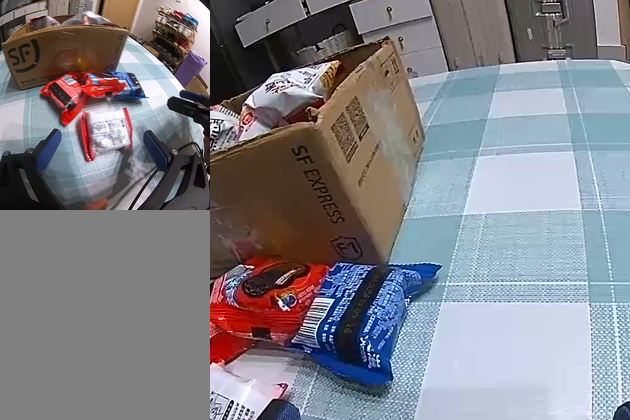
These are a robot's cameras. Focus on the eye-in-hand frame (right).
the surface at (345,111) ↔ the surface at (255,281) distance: 0.11m.
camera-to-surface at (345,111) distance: 0.22m.
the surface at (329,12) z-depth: 1.85m.
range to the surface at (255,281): 0.21m.
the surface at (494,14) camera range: 1.55m.
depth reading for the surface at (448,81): 0.53m.
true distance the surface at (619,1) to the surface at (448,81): 1.92m.
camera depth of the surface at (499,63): 1.71m.
